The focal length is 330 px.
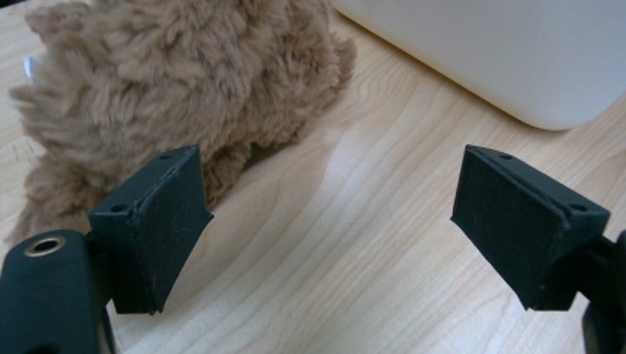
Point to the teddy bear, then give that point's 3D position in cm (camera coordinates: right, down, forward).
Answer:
(180, 85), at (-5.5, -3.8, 13.6)

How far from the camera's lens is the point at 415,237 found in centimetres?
18.7

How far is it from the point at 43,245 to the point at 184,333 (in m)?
0.114

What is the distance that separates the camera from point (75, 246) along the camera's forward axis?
0.063 metres

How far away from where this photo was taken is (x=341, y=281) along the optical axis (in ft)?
0.568

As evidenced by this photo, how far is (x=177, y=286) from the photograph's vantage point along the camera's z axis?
17.2cm

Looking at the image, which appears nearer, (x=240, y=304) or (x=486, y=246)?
(x=486, y=246)

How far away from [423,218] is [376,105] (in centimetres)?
9.4

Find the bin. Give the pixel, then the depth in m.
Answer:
[506,46], 0.200 m

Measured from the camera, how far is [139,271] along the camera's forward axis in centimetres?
6.8

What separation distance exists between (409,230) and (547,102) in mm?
122

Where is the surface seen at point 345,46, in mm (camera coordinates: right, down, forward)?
(22, -87, 220)

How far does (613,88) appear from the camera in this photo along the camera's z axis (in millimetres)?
194

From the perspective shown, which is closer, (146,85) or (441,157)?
(146,85)

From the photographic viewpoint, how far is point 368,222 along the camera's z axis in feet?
0.629

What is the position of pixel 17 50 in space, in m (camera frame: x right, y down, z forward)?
(-0.256, -0.110, 0.284)

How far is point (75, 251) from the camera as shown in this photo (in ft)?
0.201

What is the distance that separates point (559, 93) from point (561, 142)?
0.043 metres
